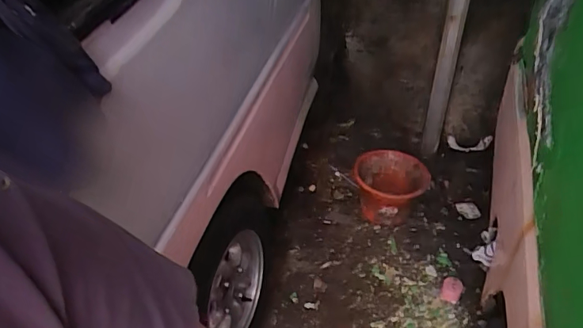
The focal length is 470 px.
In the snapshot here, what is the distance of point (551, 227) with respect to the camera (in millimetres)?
697

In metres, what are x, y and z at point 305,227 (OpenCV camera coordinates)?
(0.052, 0.241, 1.772)

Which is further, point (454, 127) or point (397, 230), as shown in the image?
point (454, 127)

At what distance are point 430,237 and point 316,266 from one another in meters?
0.427

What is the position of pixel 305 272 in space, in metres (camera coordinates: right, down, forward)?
(0.048, 0.375, 1.613)

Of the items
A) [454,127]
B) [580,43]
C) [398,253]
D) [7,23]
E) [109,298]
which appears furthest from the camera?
[454,127]

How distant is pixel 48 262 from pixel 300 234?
5.041ft

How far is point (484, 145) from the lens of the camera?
191.2 centimetres

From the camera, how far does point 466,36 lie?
63.83 inches

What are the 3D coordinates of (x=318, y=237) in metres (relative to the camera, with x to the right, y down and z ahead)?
(0.098, 0.271, 1.734)

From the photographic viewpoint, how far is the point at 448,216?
69.20 inches

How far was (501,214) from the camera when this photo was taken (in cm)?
108.1

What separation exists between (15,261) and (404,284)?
1453mm

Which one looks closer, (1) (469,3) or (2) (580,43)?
(2) (580,43)

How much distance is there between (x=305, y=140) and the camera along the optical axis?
199.0 centimetres

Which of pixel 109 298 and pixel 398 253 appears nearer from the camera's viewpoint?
pixel 109 298

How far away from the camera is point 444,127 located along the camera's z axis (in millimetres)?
1918

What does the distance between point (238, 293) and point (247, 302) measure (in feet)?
0.250

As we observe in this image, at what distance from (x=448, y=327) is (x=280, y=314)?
51.9cm

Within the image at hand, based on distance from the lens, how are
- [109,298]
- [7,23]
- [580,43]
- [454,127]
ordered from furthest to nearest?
[454,127], [580,43], [7,23], [109,298]

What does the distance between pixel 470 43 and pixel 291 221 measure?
0.916 metres

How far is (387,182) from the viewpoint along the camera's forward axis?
1796mm

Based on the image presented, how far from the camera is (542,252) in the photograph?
0.719m
